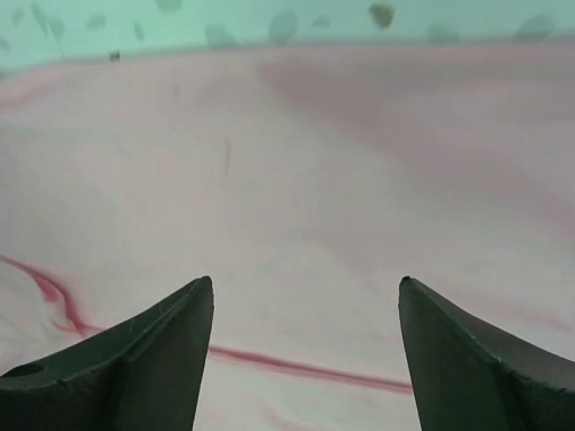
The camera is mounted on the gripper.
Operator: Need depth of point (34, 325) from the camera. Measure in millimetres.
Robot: 401 mm
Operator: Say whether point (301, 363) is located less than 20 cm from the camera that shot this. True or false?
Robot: false
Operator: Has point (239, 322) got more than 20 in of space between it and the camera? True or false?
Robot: false
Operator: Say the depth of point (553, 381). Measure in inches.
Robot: 2.4 in
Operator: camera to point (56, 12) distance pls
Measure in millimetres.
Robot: 233 mm
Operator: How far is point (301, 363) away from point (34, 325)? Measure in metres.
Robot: 0.250 m
